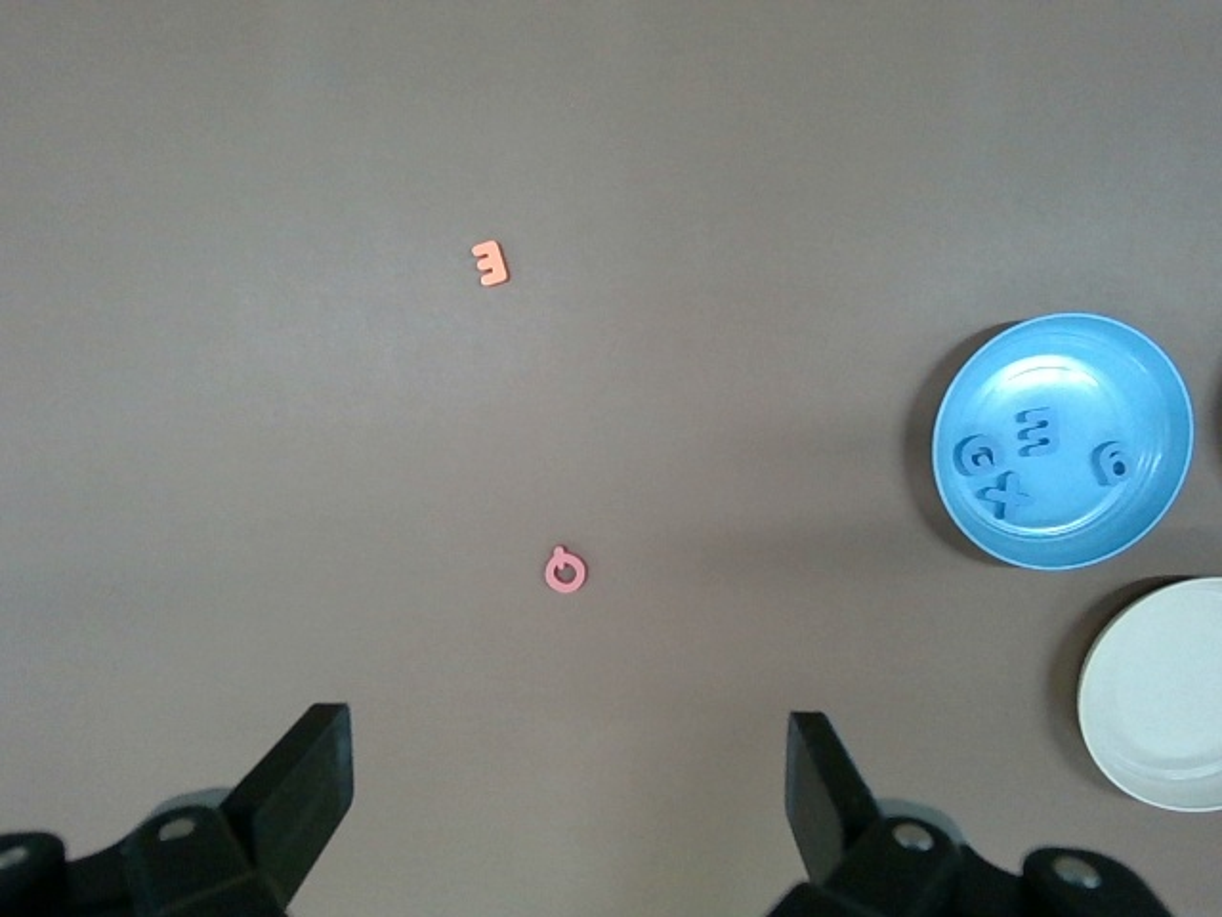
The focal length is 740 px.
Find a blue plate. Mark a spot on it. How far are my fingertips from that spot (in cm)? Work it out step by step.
Where the fingertips would meet: pixel (570, 746), depth ≈ 16.4 cm
Blue plate: pixel (1062, 430), depth ≈ 58.6 cm
Forward = object depth - fingertip depth = 58.6 - 16.4 = 42.2 cm
Right of the fingertips ≈ 36.5 cm
Down from the fingertips ≈ -9.1 cm
Total distance = sqrt(forward^2 + right^2 + down^2) = sqrt(42.2^2 + 36.5^2 + (-9.1)^2) = 56.5 cm
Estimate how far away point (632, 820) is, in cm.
64.3
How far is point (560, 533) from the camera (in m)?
0.61
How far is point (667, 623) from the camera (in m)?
0.62
